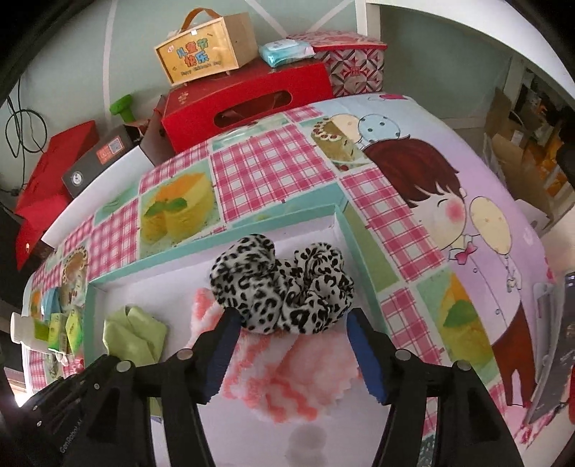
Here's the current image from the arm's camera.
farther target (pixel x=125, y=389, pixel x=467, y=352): pixel x=467, y=352
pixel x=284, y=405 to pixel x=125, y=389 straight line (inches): 4
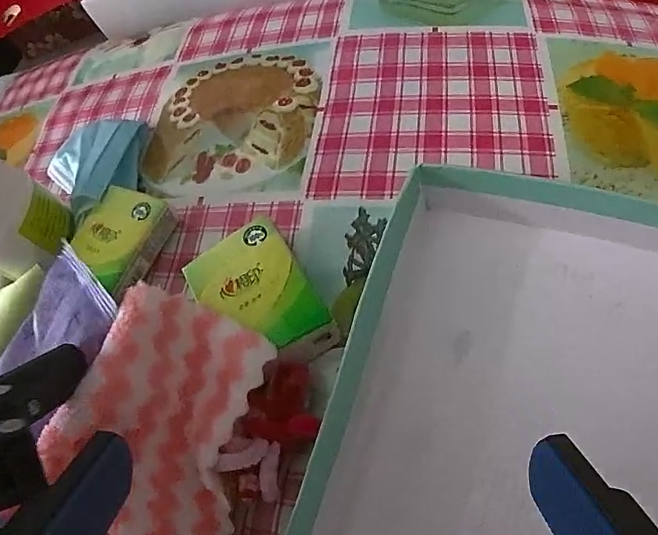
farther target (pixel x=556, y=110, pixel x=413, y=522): pixel x=556, y=110
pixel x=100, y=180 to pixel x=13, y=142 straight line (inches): 7
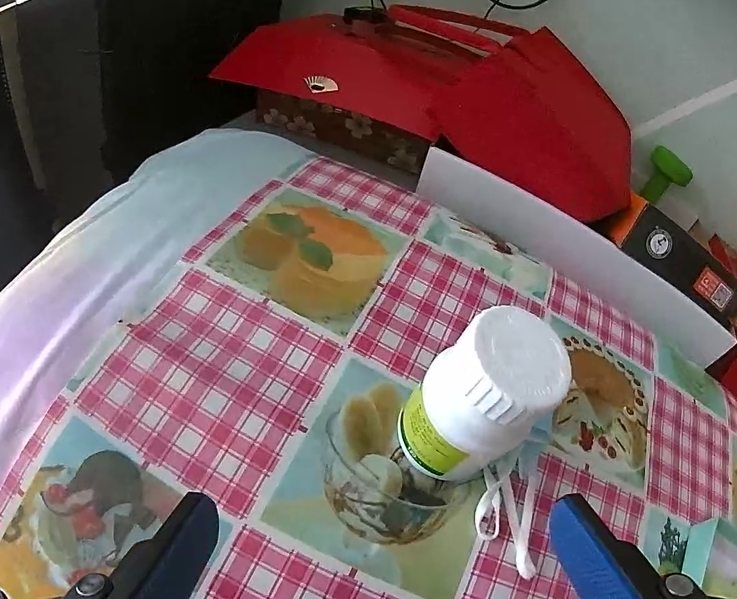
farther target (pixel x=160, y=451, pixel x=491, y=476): pixel x=491, y=476
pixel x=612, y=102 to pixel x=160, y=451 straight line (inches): 27
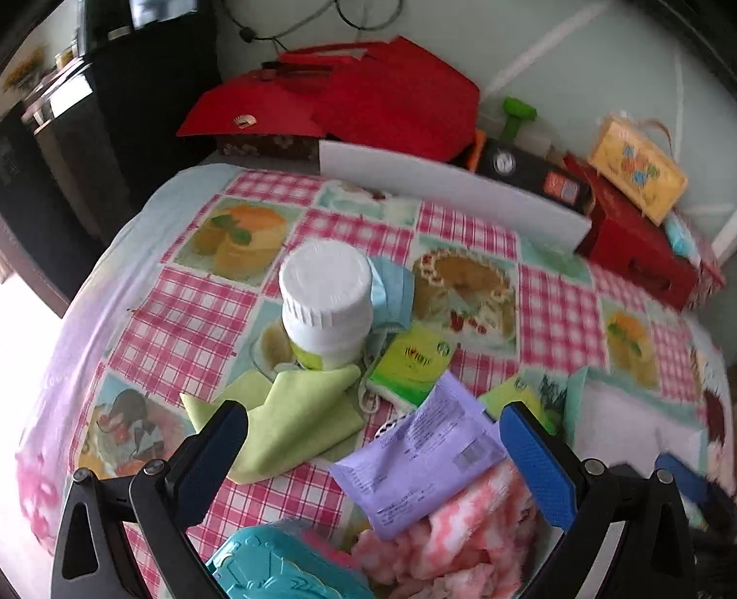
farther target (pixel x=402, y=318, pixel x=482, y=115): pixel x=482, y=115
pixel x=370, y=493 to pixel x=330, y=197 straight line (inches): 12
